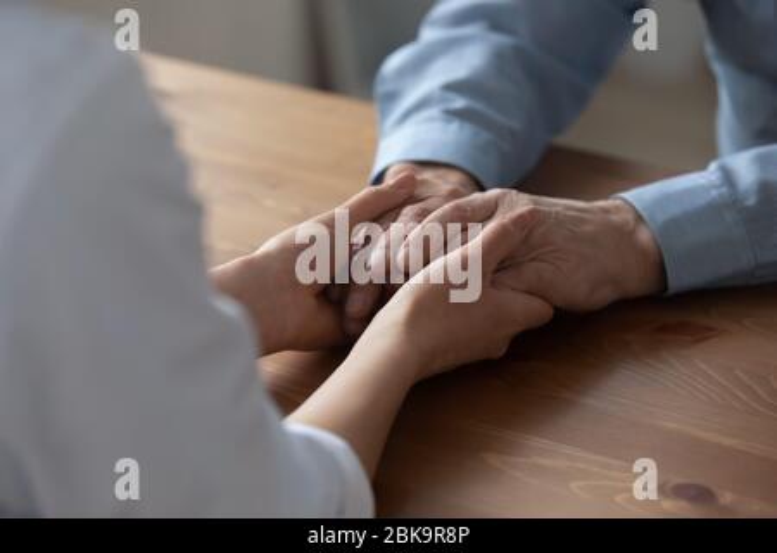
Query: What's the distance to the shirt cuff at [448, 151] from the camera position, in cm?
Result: About 142.9 centimeters.
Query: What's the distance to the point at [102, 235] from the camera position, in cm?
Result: About 89.9 centimeters.
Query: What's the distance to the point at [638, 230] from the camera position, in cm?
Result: About 133.2 centimeters.
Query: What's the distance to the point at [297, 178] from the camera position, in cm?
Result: About 146.5 centimeters.
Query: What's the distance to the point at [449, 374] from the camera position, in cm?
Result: About 122.5 centimeters.
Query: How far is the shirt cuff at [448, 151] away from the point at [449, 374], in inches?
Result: About 10.2 inches.
